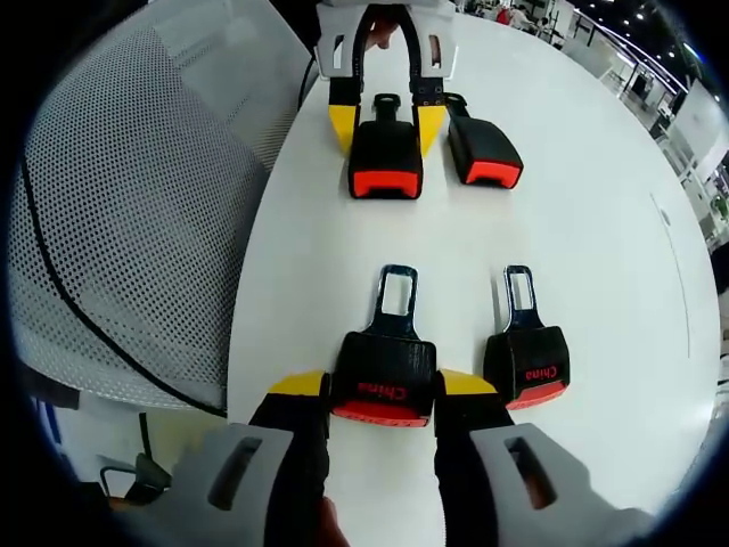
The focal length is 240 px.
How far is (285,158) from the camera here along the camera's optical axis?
0.195 meters

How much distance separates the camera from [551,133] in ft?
0.751

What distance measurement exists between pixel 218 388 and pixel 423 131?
0.241m

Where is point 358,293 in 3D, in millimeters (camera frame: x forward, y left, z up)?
(147, 9, -12)

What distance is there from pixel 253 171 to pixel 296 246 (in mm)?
112

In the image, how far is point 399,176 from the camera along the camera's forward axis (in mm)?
151

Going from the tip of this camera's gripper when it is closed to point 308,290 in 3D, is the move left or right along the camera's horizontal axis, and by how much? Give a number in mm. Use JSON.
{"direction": "left", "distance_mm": 45}

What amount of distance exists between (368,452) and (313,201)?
17.5 cm

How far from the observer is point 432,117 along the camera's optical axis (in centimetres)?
15.5

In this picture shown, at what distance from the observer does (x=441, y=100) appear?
146mm

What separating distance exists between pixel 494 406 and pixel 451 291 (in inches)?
3.28

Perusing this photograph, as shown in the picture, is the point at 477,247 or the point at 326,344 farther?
the point at 477,247

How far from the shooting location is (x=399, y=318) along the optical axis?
13.7 centimetres

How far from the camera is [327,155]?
0.639 feet

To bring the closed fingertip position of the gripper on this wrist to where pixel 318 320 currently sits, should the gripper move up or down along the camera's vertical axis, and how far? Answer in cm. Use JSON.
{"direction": "up", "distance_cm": 3.4}

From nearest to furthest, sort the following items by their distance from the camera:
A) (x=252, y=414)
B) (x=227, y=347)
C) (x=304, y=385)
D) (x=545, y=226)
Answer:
(x=304, y=385) → (x=252, y=414) → (x=227, y=347) → (x=545, y=226)

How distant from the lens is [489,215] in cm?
16.9

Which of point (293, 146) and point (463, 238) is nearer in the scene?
point (463, 238)

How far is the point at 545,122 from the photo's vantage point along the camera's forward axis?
0.240 m

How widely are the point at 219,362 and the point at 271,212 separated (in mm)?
118

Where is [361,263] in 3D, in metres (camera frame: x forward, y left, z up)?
(0.154, 0.007, 0.006)

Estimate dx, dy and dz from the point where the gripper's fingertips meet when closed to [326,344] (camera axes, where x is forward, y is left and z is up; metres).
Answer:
(0.010, 0.031, 0.020)

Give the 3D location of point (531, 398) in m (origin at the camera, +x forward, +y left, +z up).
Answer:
(0.098, -0.087, -0.068)

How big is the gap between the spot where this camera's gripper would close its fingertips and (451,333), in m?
0.052

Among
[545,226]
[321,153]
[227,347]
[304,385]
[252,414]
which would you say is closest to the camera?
[304,385]

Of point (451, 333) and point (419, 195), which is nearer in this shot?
point (451, 333)

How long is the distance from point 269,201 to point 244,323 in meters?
0.098
